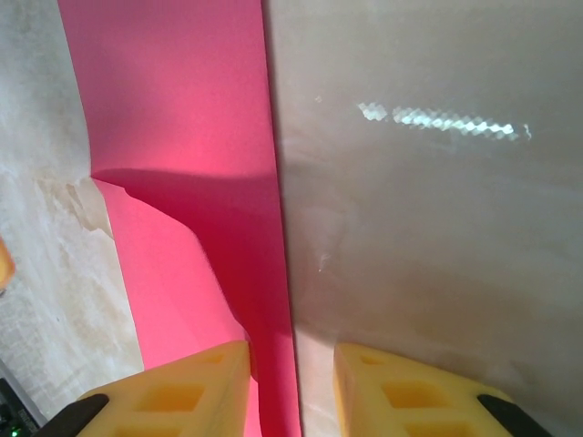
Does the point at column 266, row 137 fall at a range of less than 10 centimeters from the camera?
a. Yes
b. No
a. Yes

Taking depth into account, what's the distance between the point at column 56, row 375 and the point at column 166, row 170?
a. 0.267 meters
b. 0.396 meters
a. 0.267 meters

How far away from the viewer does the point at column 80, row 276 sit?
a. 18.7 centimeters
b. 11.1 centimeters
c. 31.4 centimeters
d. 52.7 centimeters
a. 18.7 centimeters

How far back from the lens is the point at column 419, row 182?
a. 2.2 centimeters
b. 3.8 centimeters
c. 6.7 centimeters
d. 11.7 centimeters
c. 6.7 centimeters

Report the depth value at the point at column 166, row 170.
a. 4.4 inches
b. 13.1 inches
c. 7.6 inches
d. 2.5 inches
a. 4.4 inches

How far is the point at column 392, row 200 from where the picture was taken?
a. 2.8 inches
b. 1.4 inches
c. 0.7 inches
a. 2.8 inches

